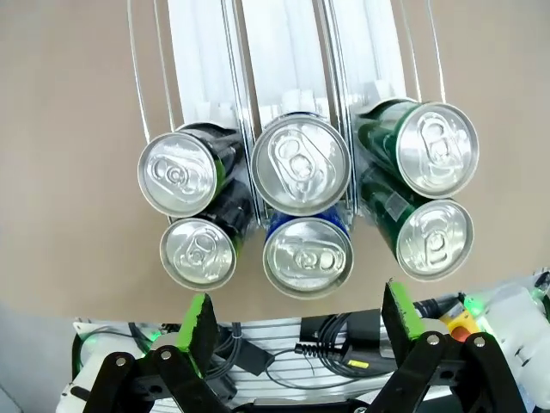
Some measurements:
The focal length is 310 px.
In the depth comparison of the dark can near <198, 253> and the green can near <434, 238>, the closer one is the green can.
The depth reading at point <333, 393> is 58.8 cm.
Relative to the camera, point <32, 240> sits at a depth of 35.5 cm.
